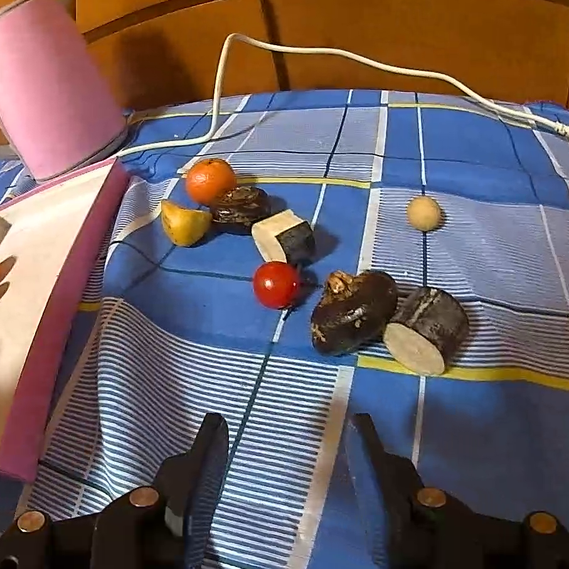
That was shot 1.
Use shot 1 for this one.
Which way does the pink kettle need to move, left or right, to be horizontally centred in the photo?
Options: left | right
right
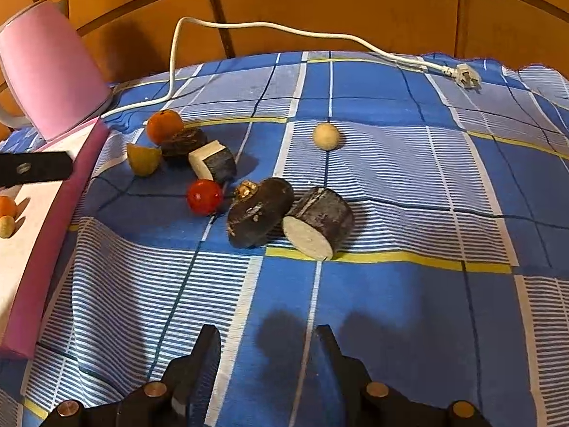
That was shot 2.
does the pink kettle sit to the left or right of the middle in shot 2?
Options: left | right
left
